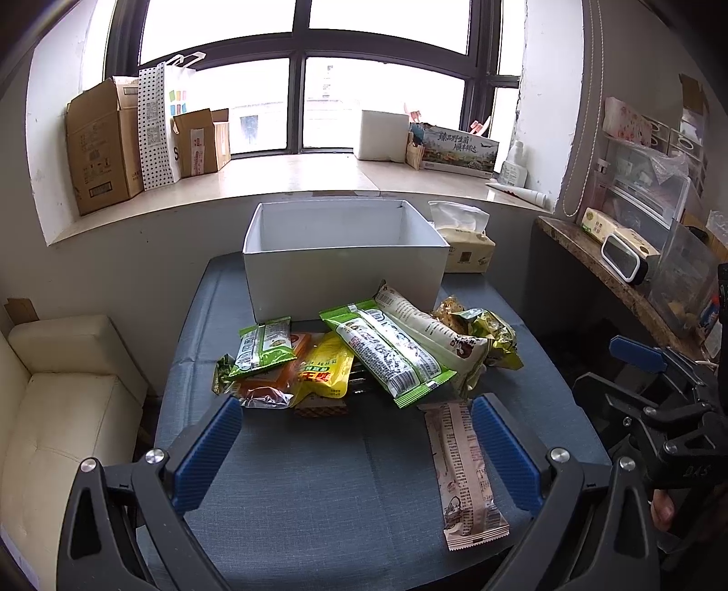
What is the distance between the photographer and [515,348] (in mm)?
350

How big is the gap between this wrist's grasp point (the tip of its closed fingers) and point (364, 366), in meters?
0.166

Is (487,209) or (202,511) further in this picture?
(487,209)

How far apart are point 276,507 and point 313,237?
1.546 ft

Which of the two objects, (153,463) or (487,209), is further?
(487,209)

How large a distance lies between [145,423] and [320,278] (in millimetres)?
956

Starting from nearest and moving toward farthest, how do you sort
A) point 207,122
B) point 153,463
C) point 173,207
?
point 153,463 < point 173,207 < point 207,122

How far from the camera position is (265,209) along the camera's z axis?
484mm

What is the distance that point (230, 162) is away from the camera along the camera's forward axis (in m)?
0.812

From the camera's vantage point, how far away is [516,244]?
0.700 m

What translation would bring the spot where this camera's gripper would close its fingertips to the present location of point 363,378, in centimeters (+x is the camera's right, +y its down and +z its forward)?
(0.5, 3.2, 16.4)

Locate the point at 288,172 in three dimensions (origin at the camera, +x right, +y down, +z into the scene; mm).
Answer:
(-185, -374, 651)

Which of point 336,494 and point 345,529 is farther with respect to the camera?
point 336,494

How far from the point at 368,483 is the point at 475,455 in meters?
0.114

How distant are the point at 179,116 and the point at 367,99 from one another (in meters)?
0.691

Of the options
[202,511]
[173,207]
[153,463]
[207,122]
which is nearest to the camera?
[153,463]

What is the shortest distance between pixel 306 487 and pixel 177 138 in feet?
3.031

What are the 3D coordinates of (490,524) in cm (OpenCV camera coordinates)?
(12.9, 20.6, 19.4)

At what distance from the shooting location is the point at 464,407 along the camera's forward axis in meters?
0.291

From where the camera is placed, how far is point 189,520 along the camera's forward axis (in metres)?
0.183

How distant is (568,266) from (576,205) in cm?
26.4

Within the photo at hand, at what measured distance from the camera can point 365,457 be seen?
0.266 metres

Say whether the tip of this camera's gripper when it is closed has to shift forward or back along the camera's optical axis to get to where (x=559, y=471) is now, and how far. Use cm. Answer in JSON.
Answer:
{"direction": "back", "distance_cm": 7.4}

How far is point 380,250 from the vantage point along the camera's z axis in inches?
14.30

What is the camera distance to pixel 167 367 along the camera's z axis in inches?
28.97

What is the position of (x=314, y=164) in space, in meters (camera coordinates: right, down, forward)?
(-0.134, -0.449, 0.740)

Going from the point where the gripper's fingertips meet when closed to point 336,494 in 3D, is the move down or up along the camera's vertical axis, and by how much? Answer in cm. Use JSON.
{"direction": "down", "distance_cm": 14.1}
